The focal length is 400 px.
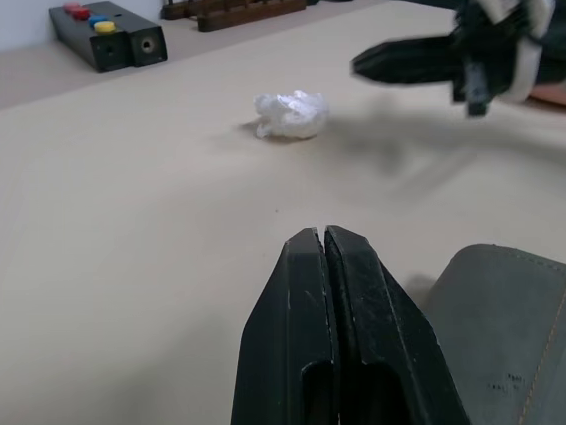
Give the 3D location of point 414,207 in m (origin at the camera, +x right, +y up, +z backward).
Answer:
(0.081, 0.003, -0.243)

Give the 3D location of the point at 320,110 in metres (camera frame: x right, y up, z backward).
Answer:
(0.030, 0.081, -0.313)

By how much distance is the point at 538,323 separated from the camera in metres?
0.144

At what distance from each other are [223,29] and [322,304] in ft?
1.959

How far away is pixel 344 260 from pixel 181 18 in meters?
0.664

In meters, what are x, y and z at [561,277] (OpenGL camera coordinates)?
(0.115, -0.027, -0.161)

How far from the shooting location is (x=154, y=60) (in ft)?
1.526

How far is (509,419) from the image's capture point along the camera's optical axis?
0.117 metres

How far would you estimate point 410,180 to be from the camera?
266 mm

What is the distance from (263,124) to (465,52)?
0.148m

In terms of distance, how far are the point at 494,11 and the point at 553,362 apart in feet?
0.612

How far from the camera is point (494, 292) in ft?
0.520

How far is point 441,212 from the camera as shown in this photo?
0.784 feet

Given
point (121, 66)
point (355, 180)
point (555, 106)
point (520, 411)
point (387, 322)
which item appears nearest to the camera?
point (387, 322)

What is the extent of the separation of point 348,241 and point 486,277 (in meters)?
0.112

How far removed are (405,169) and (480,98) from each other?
67 mm

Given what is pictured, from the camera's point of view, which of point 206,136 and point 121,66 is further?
point 121,66

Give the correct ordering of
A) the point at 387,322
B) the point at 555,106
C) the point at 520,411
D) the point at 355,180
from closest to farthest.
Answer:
the point at 387,322, the point at 520,411, the point at 355,180, the point at 555,106

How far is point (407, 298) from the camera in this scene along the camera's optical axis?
0.230ft

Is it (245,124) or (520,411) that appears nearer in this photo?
(520,411)

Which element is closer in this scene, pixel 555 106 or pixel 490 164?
pixel 490 164

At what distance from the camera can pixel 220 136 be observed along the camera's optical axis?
1.044 ft

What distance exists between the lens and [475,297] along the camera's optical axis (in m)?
0.158
